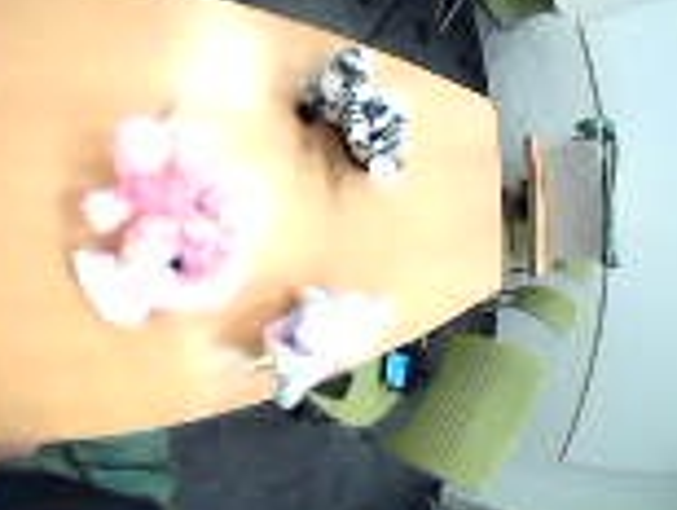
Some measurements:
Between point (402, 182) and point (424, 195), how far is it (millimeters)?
roughly 64 millimeters
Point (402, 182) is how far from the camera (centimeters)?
roughly 50.7 centimeters
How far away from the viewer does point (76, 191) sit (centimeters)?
roughly 20.4 centimeters
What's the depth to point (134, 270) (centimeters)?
roughly 20.7 centimeters
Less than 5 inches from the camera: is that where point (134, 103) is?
no
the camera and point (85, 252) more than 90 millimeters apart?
yes
